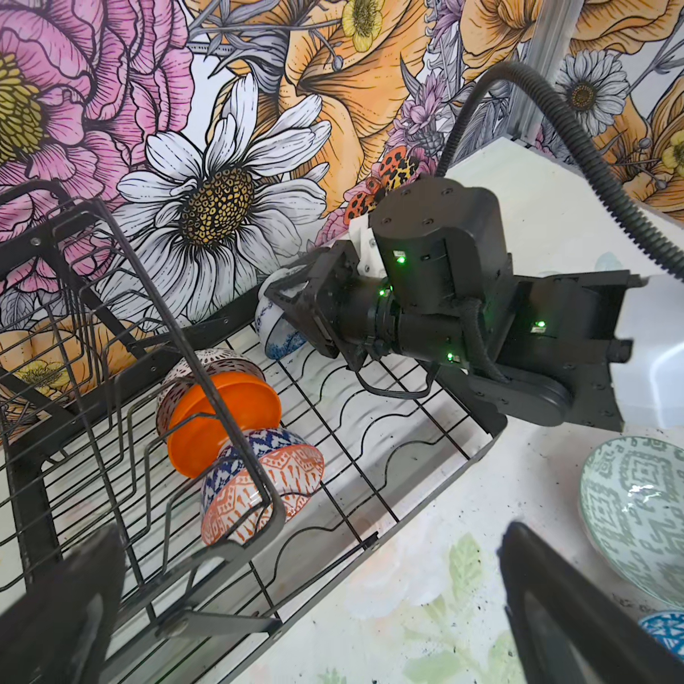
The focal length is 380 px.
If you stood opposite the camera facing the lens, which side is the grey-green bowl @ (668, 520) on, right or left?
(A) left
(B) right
(A) left
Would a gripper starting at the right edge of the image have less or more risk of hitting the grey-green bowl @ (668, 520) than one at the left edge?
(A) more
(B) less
(A) more
